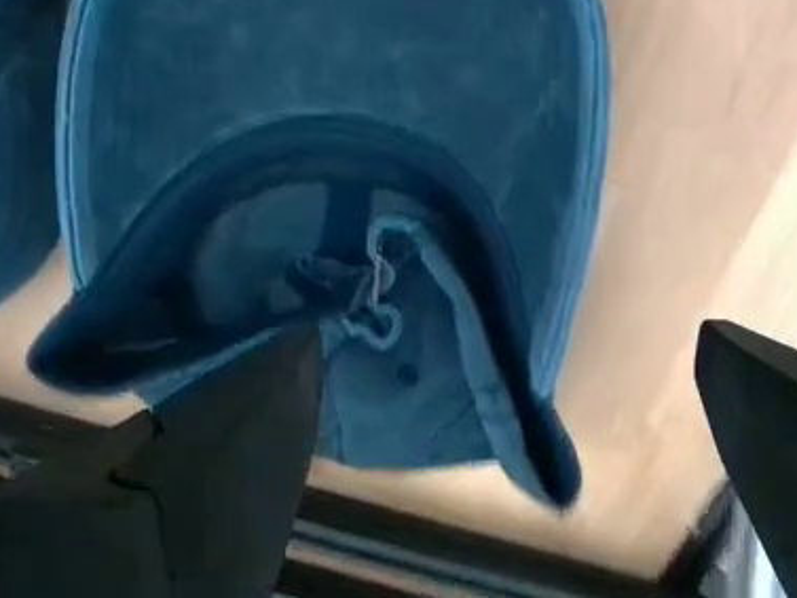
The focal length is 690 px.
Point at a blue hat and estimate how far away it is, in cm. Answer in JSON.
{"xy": [332, 113], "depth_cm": 20.9}
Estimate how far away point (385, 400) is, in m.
0.24
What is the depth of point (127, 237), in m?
0.21
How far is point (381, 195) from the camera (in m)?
0.21
